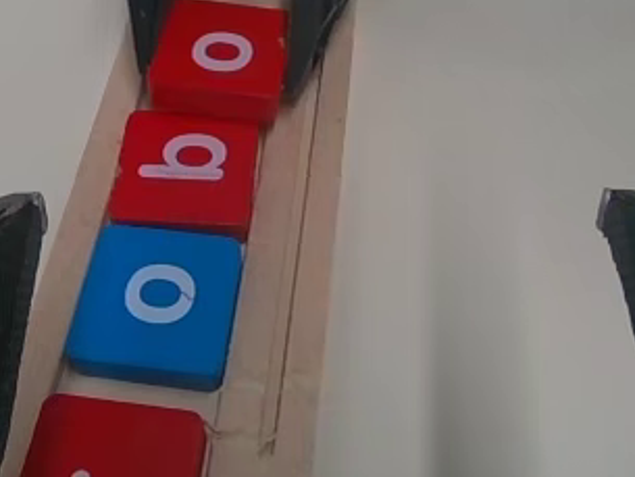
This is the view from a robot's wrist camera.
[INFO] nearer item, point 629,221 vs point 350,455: Point 629,221.
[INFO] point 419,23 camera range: 0.23 m.
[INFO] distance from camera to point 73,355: 0.16 m.
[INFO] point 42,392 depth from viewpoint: 0.16 m.
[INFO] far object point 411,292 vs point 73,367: Point 411,292.
